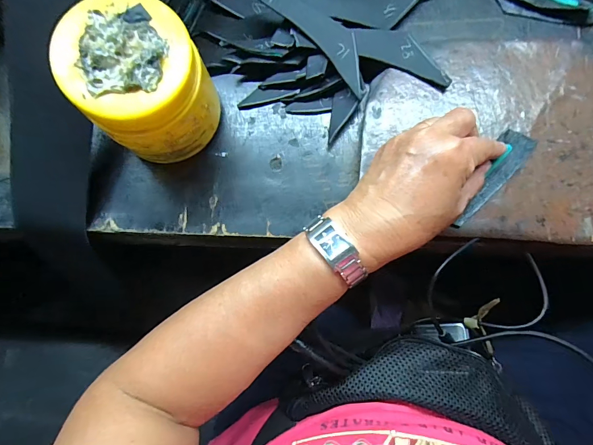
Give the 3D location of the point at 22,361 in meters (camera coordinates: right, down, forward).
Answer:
(-0.409, 0.207, 0.513)

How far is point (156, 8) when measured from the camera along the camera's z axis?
0.809 feet

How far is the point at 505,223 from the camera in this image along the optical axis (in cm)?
28.6

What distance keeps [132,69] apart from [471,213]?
0.888 ft

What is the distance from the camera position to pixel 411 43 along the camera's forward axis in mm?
315

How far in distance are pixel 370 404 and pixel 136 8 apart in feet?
1.15

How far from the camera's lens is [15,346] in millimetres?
509

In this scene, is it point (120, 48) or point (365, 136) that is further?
point (365, 136)

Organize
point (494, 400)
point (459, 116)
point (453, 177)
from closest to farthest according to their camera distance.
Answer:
point (453, 177), point (459, 116), point (494, 400)

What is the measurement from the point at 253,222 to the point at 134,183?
0.12 m

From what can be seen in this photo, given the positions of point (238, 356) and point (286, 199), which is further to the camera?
point (286, 199)

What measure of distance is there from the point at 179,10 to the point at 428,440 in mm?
399

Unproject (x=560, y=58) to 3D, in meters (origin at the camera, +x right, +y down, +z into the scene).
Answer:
(0.227, -0.140, 0.312)

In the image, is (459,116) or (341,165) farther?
(341,165)

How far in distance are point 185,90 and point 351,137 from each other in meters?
0.15

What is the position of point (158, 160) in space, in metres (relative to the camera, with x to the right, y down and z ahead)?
(-0.120, -0.054, 0.309)

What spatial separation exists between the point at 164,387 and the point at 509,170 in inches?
12.09

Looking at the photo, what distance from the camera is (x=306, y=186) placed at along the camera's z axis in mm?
321

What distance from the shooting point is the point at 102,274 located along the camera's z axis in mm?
392

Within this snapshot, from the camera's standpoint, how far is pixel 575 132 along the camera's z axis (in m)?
0.30

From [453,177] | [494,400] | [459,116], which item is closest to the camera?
[453,177]

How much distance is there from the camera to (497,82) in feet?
1.01

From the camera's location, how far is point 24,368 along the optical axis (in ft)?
1.69
